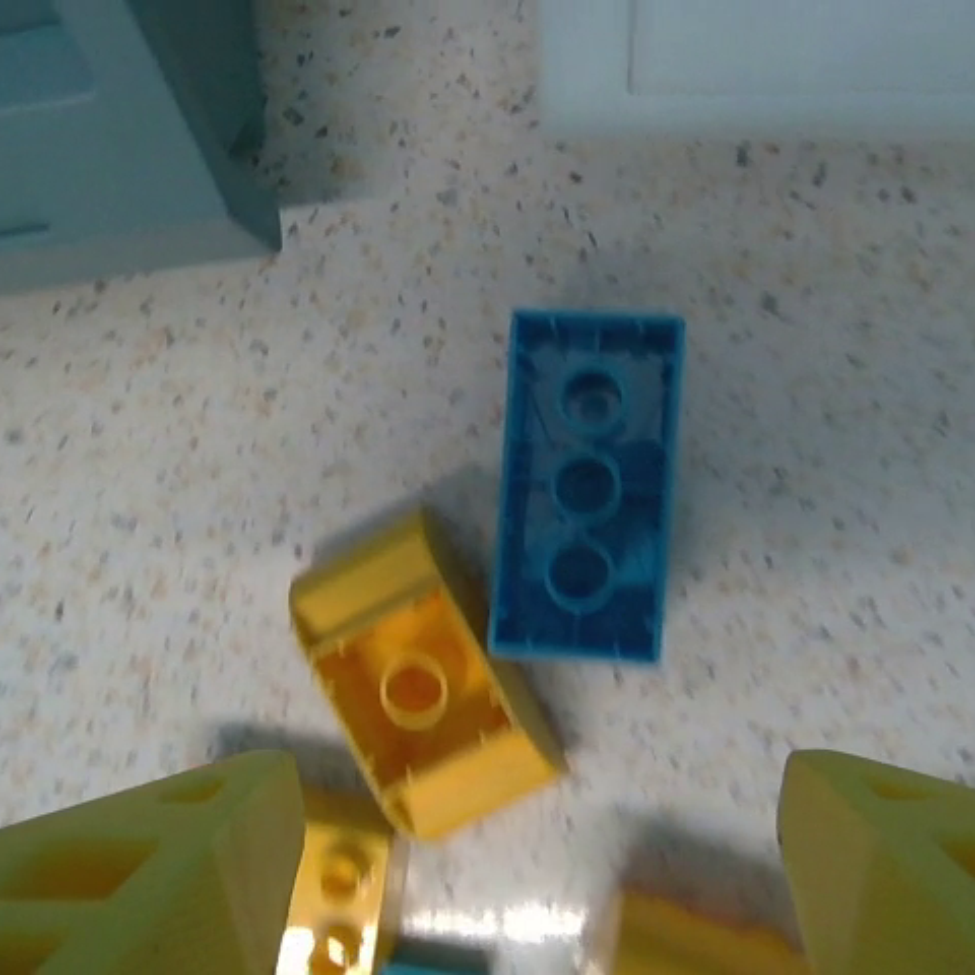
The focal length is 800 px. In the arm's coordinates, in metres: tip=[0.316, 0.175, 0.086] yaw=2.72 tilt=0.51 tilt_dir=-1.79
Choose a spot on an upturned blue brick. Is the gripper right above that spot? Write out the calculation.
Upturned blue brick: pixel (586, 484)
Spot straight below the gripper: (578, 672)
Error right in the picture ≈ 0.003 m
Error up in the picture ≈ 0.038 m
Picture right, in the arm's axes = (cos(yaw), sin(yaw)) = (cos(2.72), sin(2.72)) = (-0.912, 0.409)
Picture up, in the arm's axes = (-sin(yaw), cos(yaw)) = (-0.409, -0.912)
Move = error right × picture right + error up × picture up = 0.003 × (-0.912, 0.409) + 0.038 × (-0.409, -0.912) = (-0.018, -0.033) m
Goal = tip + move = (0.316, 0.175) + (-0.018, -0.033) = (0.298, 0.142) m
Length of the move = √((-0.018)² + (-0.033)²) = 0.038 m
Lined up (within 0.02 m)? 0.038 ≥ 0.02, so no
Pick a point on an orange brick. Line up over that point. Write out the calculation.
Orange brick: pixel (423, 681)
Spot straight below the gripper: (578, 672)
Error right in the picture ≈ -0.028 m
Error up in the picture ≈ 0.002 m
Picture right, in the arm's axes = (cos(yaw), sin(yaw)) = (cos(2.72), sin(2.72)) = (-0.912, 0.409)
Picture up, in the arm's axes = (-sin(yaw), cos(yaw)) = (-0.409, -0.912)
Move = error right × picture right + error up × picture up = -0.028 × (-0.912, 0.409) + 0.002 × (-0.409, -0.912) = (0.025, -0.013) m
Goal = tip + move = (0.316, 0.175) + (0.025, -0.013) = (0.341, 0.162) m
Length of the move = √(0.025² + (-0.013)²) = 0.028 m
Lined up to begin with (within 0.02 m)? 0.028 ≥ 0.02, so no
